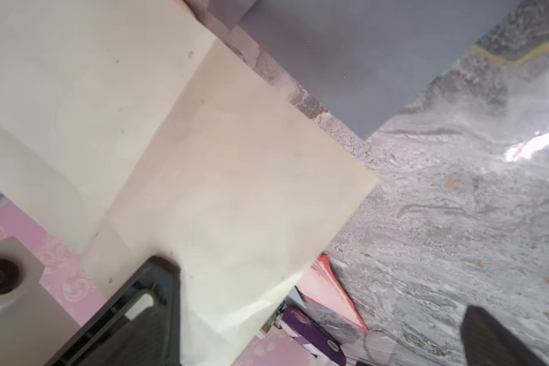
In image space, the end effector points at the paper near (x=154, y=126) after moving up.
To grasp the paper, the jaws have to slide left.
The distance from the camera to the paper comes out to 0.148 meters.
